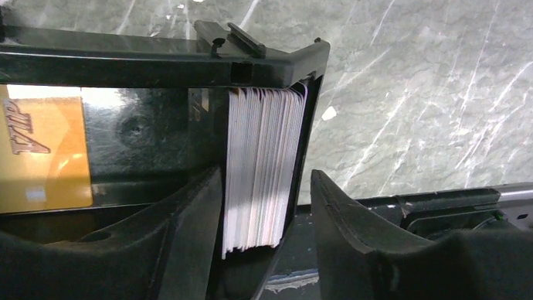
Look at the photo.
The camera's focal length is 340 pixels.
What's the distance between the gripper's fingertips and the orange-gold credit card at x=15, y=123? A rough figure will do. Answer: 12 centimeters.
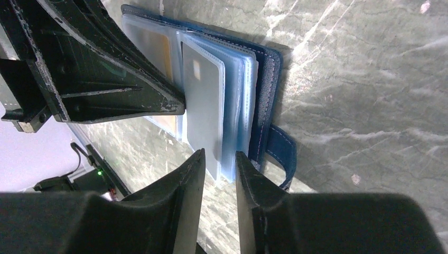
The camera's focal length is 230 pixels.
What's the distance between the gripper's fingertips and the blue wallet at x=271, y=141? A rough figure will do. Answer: 3 centimeters.
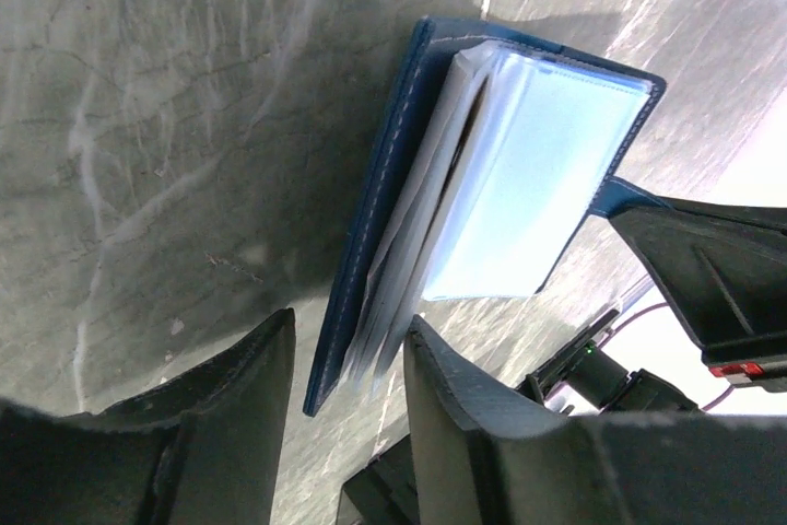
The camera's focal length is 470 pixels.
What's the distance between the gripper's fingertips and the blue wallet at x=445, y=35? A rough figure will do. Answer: 8 centimeters.
